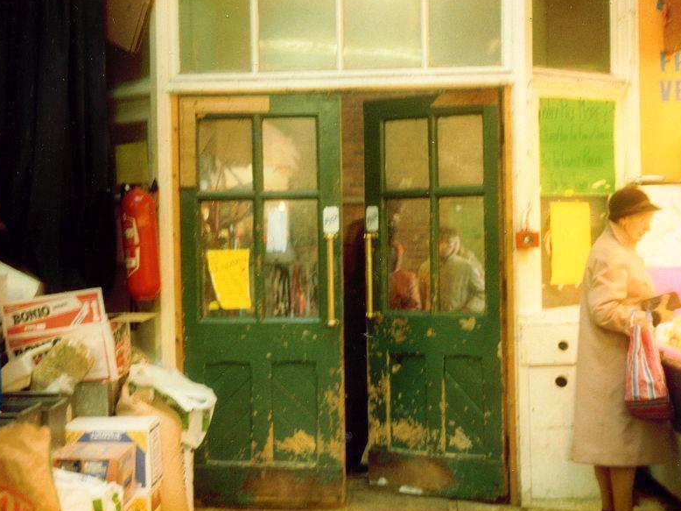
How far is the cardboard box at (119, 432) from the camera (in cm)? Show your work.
Edge pixels: (66, 441), (160, 442)
Physical size ≈ 38.7 cm
Size in pixels = sqrt((160 - 66)^2 + (442 - 441)^2) = 94 px
Focal length ≈ 650 px
Depth = focal length * physical size / size in pixels = 650 * 38.7 / 94 = 267.6 cm
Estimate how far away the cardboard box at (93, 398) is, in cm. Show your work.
Edge pixels: (71, 398), (118, 398)
Physical size ≈ 20.6 cm
Size in pixels = 118 - 71 = 47 px
Depth = focal length * physical size / size in pixels = 650 * 20.6 / 47 = 284.9 cm
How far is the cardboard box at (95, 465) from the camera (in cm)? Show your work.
Edge pixels: (55, 450), (134, 490)
Physical size ≈ 34.7 cm
Size in pixels = sqrt((134 - 55)^2 + (490 - 450)^2) = 89 px
Depth = focal length * physical size / size in pixels = 650 * 34.7 / 89 = 253.4 cm
